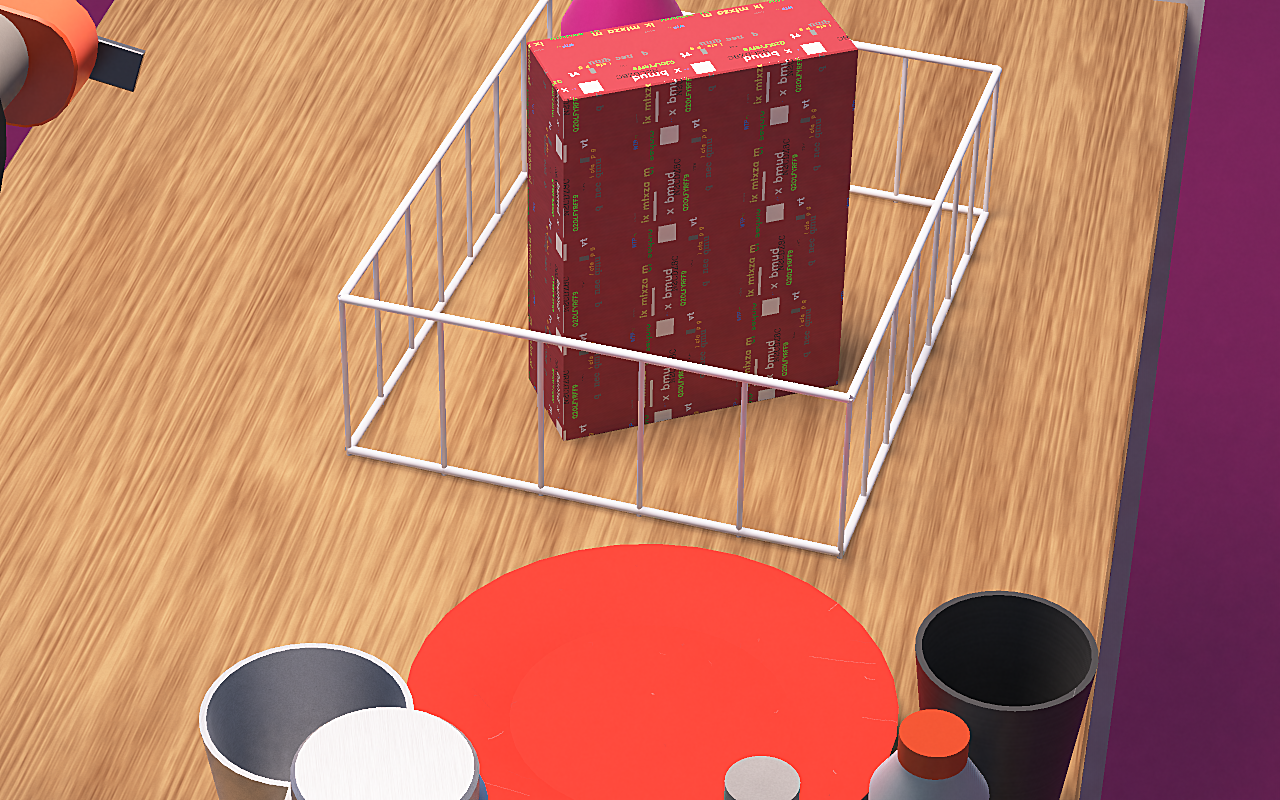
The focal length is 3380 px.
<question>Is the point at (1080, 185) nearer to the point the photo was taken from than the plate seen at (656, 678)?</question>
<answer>nope</answer>
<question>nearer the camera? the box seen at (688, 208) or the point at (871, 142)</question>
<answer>the box seen at (688, 208)</answer>
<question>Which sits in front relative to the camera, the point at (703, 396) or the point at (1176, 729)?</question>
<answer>the point at (703, 396)</answer>
